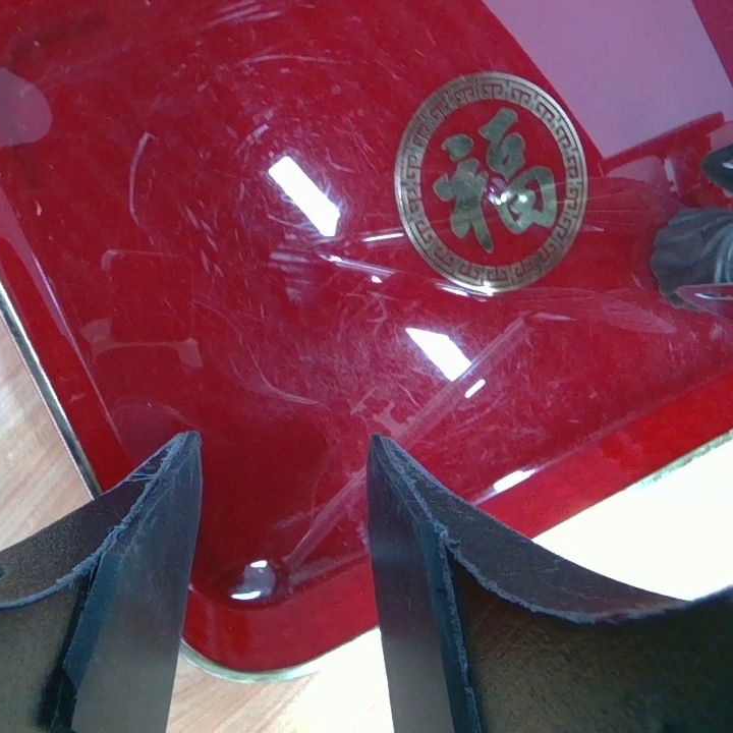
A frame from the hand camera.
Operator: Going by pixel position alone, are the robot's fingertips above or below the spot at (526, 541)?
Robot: above
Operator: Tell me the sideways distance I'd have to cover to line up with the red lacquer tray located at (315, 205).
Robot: 0.3 inches to the right
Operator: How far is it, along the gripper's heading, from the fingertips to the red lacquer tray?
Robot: 2.1 inches
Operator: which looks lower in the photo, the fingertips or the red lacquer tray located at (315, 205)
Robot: the fingertips
